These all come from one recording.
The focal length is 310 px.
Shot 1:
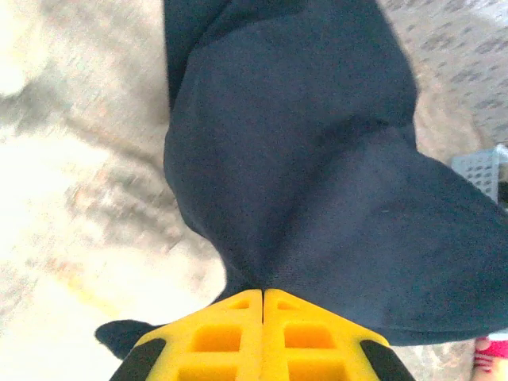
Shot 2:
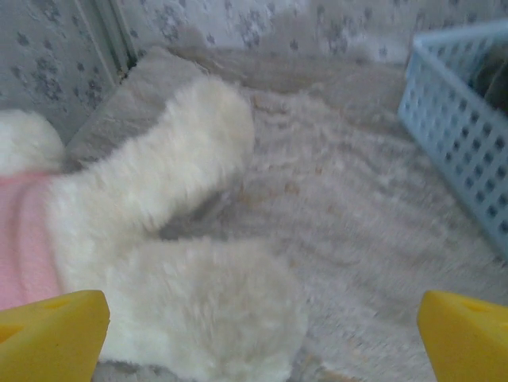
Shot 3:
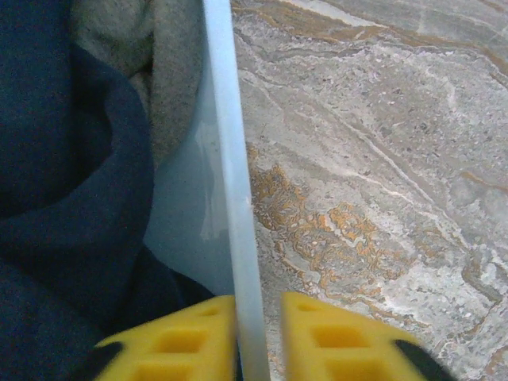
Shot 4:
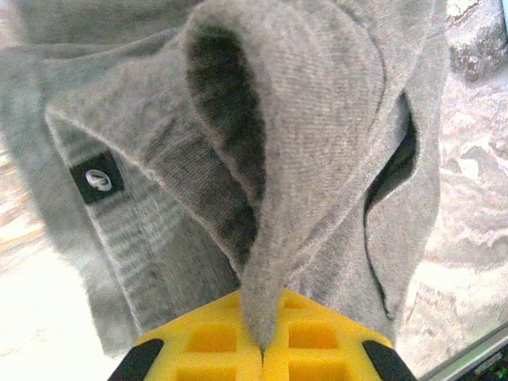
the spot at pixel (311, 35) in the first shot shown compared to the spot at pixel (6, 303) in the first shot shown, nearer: The spot at pixel (6, 303) in the first shot shown
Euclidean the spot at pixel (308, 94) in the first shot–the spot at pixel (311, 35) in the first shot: 7.9cm
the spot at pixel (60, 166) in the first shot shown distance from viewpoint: 24.7cm
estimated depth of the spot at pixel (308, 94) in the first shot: 28.2cm
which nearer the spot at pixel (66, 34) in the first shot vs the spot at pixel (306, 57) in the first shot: The spot at pixel (66, 34) in the first shot
